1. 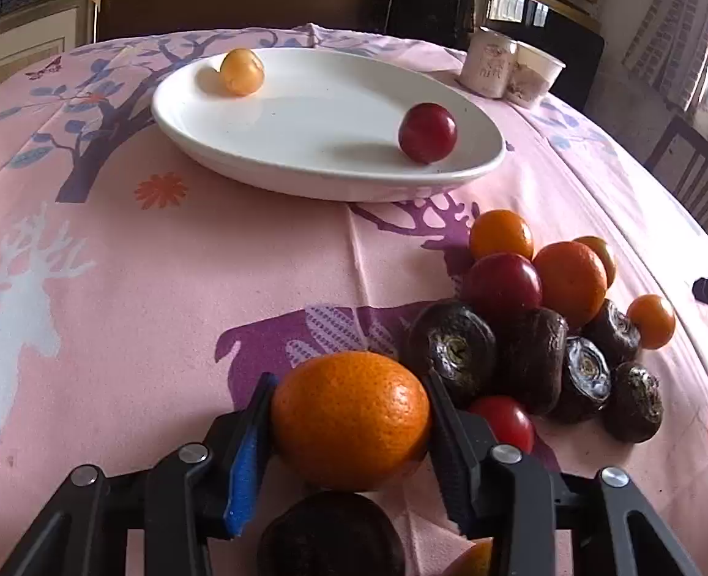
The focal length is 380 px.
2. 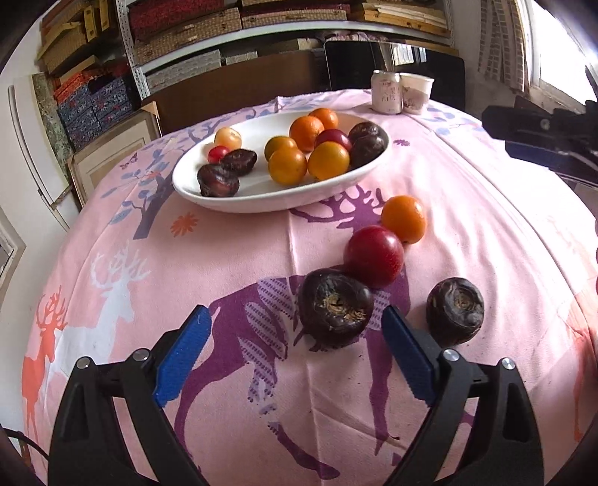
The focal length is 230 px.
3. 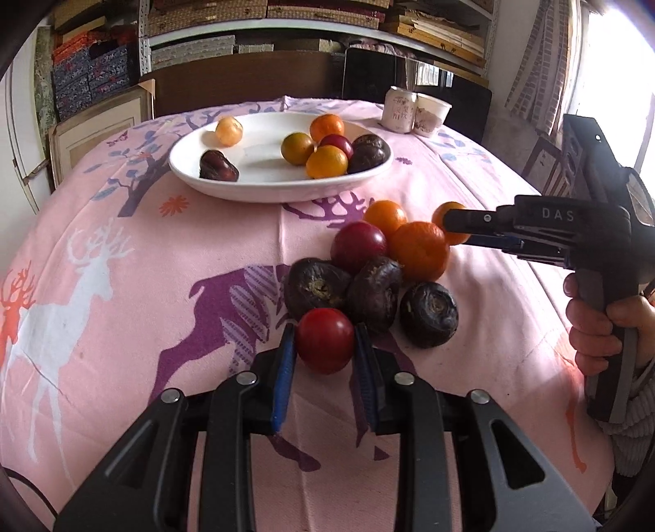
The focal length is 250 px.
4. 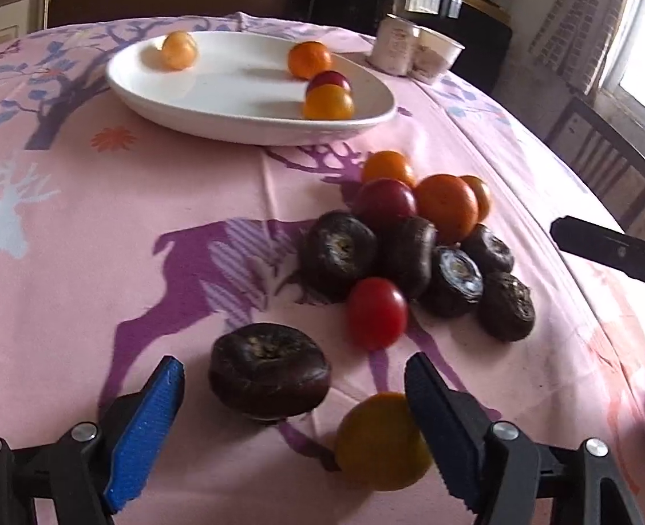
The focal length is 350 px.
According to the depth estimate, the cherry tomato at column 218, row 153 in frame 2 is 262 millimetres from the camera.
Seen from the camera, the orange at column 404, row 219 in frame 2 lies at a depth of 146 millimetres.
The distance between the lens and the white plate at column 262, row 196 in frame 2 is 160 millimetres.
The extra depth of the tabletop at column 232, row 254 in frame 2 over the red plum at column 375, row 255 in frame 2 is 52 millimetres.
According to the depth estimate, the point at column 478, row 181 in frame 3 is 317 millimetres from the camera.
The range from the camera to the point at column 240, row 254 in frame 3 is 178 millimetres.
